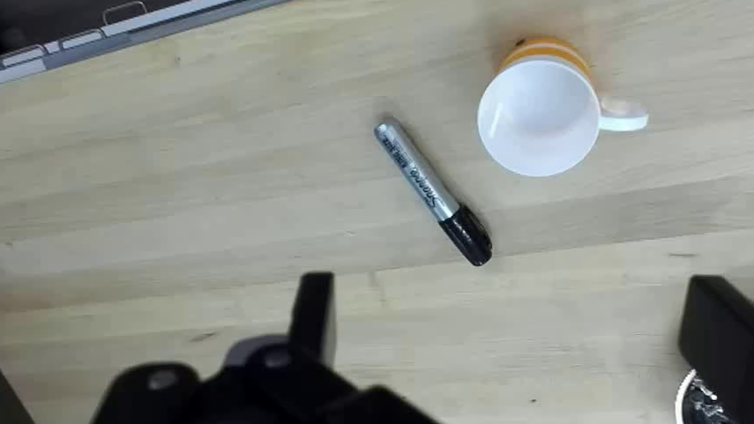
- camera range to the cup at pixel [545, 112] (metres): 0.39
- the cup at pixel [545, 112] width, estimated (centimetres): 7
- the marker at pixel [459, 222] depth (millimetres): 508
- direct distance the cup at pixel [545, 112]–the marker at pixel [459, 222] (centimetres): 14
